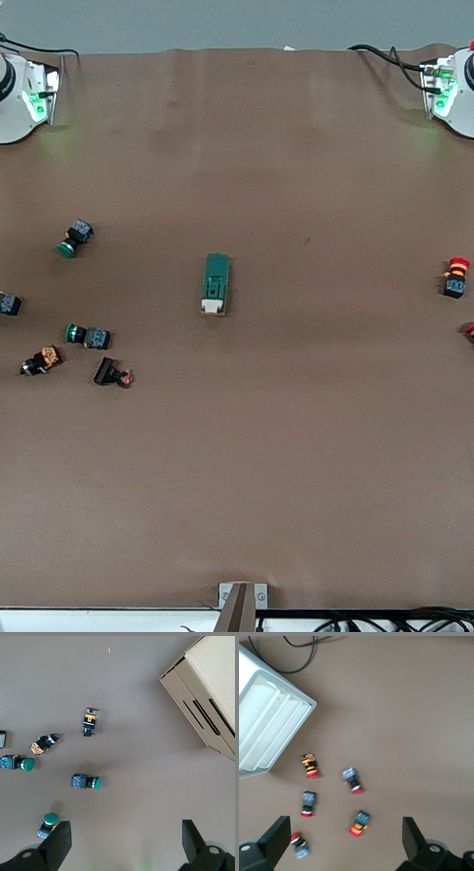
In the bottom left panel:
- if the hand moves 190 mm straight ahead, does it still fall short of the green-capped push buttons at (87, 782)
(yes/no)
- Yes
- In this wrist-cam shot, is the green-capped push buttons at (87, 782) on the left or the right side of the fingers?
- Left
